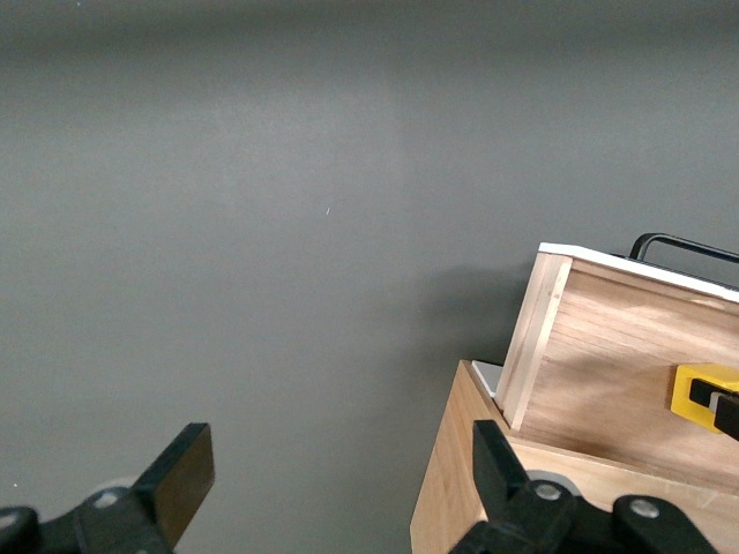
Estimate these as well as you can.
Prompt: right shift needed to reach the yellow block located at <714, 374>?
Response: Yes.

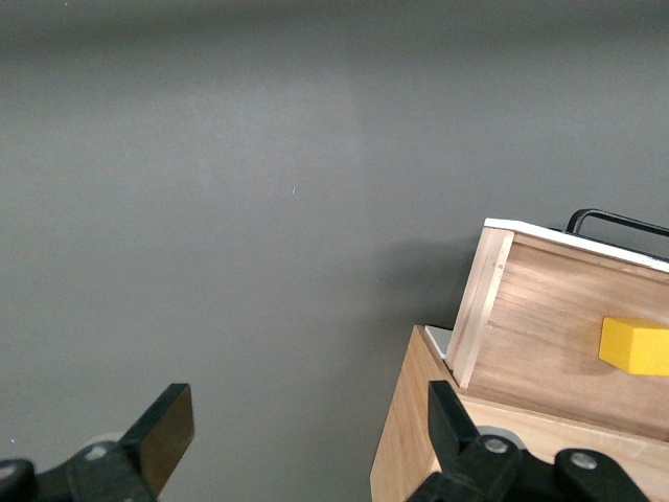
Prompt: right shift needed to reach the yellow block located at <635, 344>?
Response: Yes.

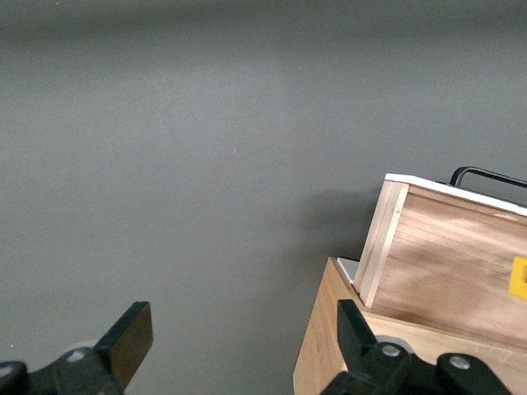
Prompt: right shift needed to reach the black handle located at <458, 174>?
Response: Yes.

